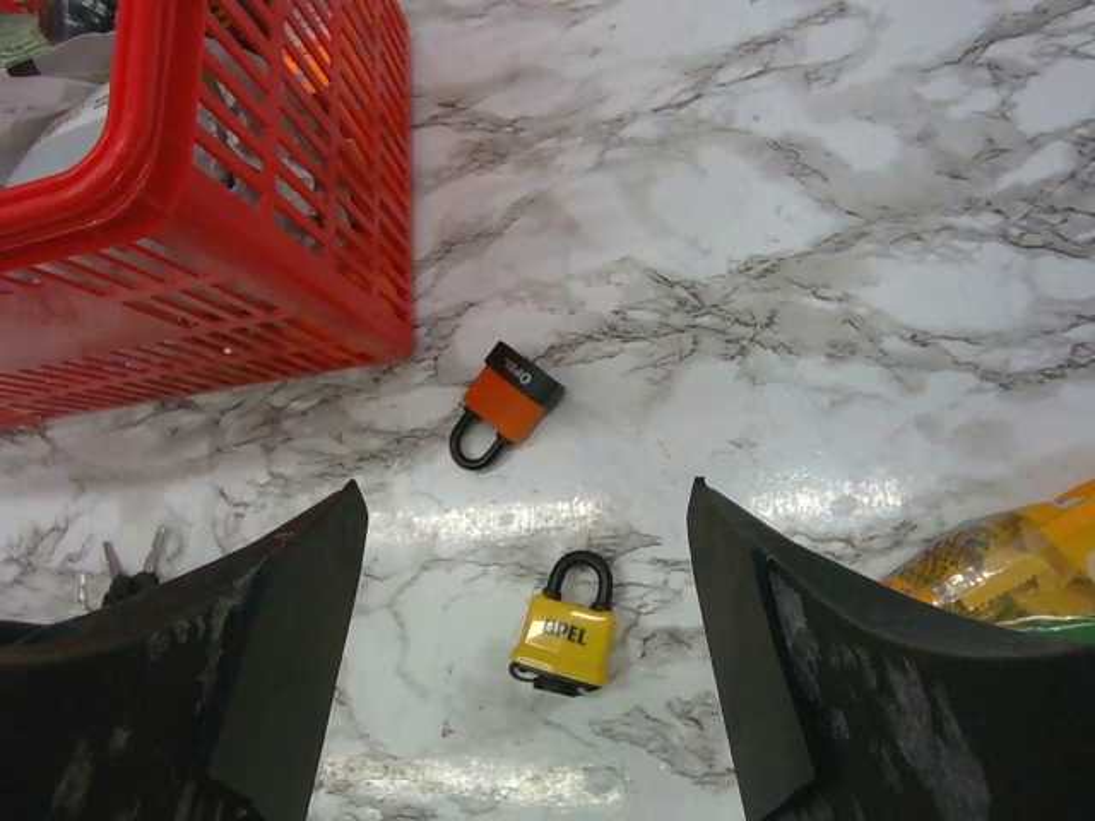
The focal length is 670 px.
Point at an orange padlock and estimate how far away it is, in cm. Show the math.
Position in the image: (510, 394)
Edge pixels: (460, 466), (533, 365)
Apparent size = sqrt((533 - 460)**2 + (466 - 365)**2) = 125 px
Actual size ~ 7.3 cm
Distance from the camera = focal length * actual size / apparent size = 670 * 7.3 / 125 = 39.1 cm
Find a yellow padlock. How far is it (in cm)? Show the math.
Position in the image: (560, 654)
Edge pixels: (557, 692), (573, 551)
Apparent size = sqrt((573 - 557)**2 + (692 - 551)**2) = 142 px
Actual size ~ 7.0 cm
Distance from the camera = focal length * actual size / apparent size = 670 * 7.0 / 142 = 33.0 cm
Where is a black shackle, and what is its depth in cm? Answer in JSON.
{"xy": [584, 556], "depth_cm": 35.0}
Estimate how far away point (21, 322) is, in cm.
28.6
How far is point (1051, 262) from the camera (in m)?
0.332
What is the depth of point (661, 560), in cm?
35.1
